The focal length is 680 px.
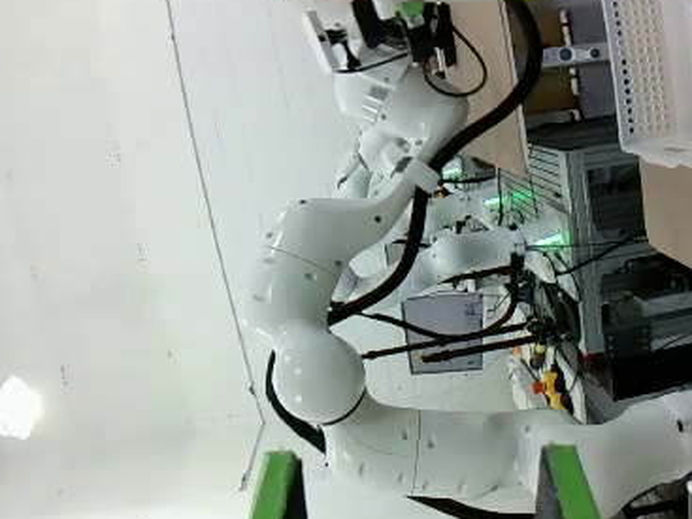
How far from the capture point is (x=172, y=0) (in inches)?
160.06

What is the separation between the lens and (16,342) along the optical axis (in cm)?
467.8

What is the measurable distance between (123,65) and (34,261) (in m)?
1.511

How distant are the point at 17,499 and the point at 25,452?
2.081 ft

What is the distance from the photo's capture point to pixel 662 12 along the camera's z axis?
723mm

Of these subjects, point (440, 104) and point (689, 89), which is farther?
point (440, 104)

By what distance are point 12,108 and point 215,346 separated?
2.211 metres

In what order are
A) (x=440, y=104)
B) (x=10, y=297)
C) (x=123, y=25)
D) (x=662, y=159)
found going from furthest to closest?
(x=10, y=297), (x=123, y=25), (x=440, y=104), (x=662, y=159)

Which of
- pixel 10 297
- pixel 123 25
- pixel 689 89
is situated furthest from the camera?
pixel 10 297

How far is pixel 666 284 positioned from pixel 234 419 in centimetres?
360.3

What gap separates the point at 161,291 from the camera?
4.648 metres

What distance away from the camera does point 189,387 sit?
16.112 ft

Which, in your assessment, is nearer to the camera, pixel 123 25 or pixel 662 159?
pixel 662 159

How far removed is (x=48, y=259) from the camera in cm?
451.8

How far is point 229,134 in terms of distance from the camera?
14.261ft

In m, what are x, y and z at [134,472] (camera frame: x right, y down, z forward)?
(-1.598, 1.567, 4.771)

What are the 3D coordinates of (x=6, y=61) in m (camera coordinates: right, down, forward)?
(-2.292, -1.349, 4.089)

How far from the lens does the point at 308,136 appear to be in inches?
172.50

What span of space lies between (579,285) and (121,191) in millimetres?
3437

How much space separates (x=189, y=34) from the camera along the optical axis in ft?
13.573

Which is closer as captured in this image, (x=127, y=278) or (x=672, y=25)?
(x=672, y=25)

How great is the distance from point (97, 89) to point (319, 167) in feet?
5.151

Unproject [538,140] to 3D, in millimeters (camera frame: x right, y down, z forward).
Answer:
(603, -381, 2078)
